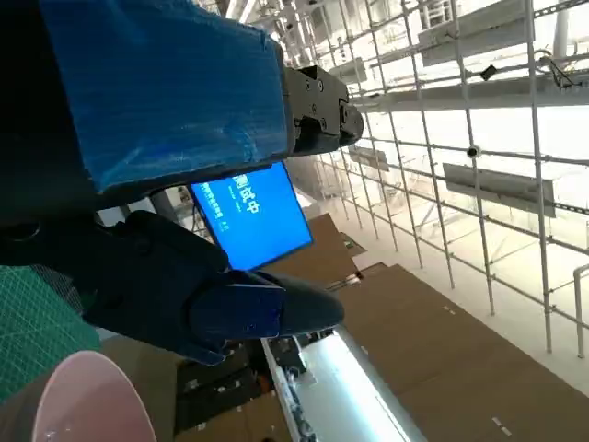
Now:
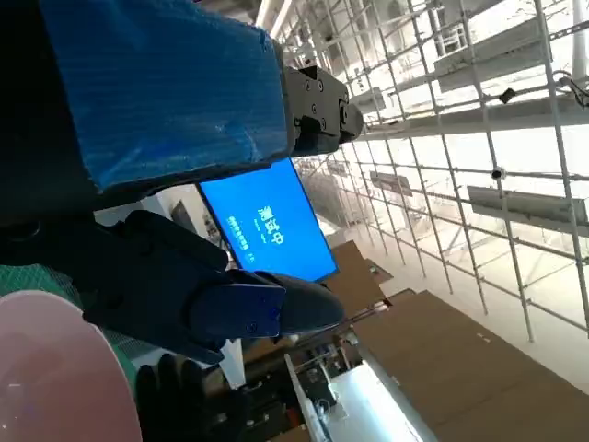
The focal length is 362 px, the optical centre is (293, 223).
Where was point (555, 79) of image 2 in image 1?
[536, 58]
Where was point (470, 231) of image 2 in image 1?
[443, 208]
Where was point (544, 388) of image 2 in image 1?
[501, 357]
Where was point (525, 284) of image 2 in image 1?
[491, 261]
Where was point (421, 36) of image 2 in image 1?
[406, 5]
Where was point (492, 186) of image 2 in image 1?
[467, 164]
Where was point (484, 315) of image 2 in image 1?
[451, 289]
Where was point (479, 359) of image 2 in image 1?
[444, 330]
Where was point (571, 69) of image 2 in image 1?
[551, 49]
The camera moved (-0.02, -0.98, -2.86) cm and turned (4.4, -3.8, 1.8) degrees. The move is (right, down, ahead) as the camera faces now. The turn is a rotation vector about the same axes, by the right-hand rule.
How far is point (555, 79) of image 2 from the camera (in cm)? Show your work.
Same point in image 1: (536, 58)
Lens distortion: small
Without the rotation = (536, 58) rotated by (-4.4, 3.8, -1.8) degrees = (559, 76)
Shift in x = 559 - 555 = 4 px, too small to triangulate
Estimated depth ≈ 220.3 cm
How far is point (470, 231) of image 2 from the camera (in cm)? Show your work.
Same point in image 1: (443, 208)
Lens distortion: small
Without the rotation = (443, 208) rotated by (-4.4, 3.8, -1.8) degrees = (472, 231)
Shift in x = 472 - 470 = 2 px, too small to triangulate
Estimated depth ≈ 385.4 cm
